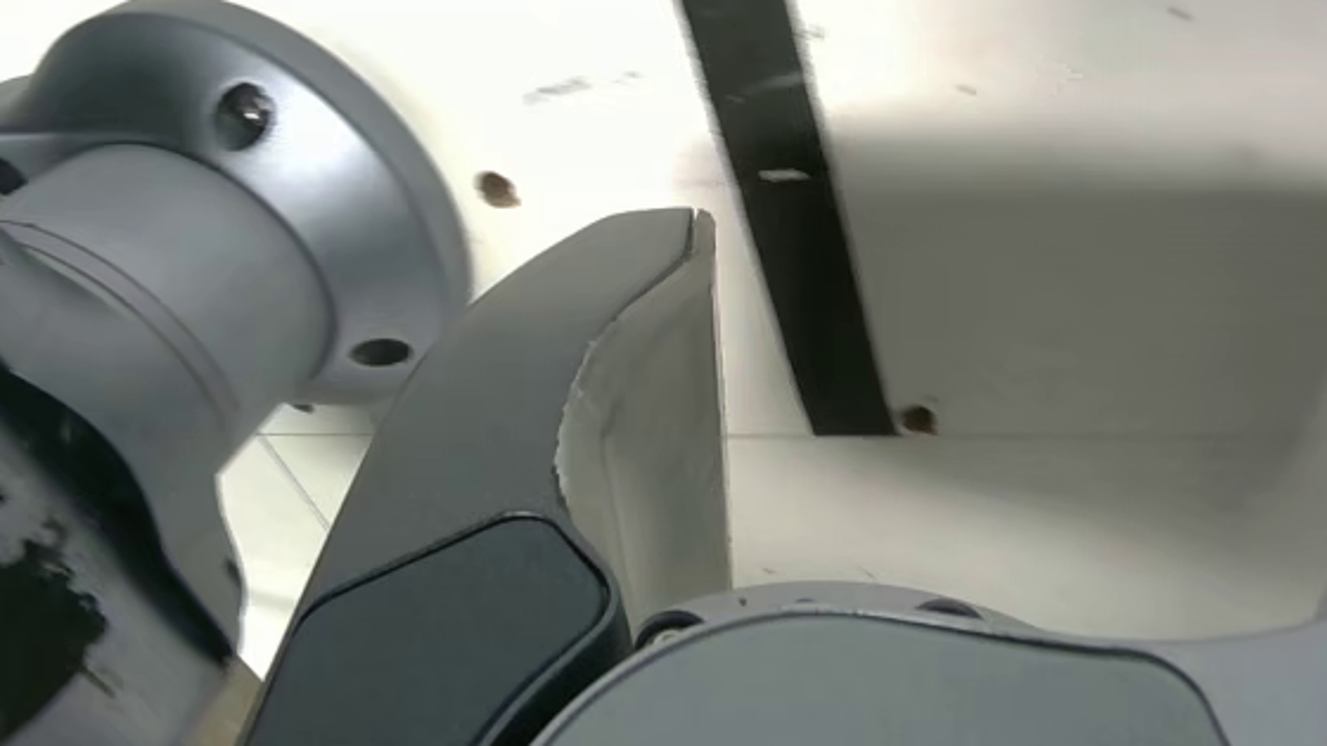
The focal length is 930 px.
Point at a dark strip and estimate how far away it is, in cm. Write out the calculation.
Location: (749, 88)
Edges: (706, 97), (804, 67)
Size in pixels = √((804 - 706)² + (97 - 67)²) = 102 px
Actual size ≈ 1.9 cm
Distance from the camera = focal length × actual size / size in pixels = 930 × 1.9 / 102 = 17.3 cm
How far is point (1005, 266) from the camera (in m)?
0.174
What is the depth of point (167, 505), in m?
0.158
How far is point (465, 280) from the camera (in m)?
0.210
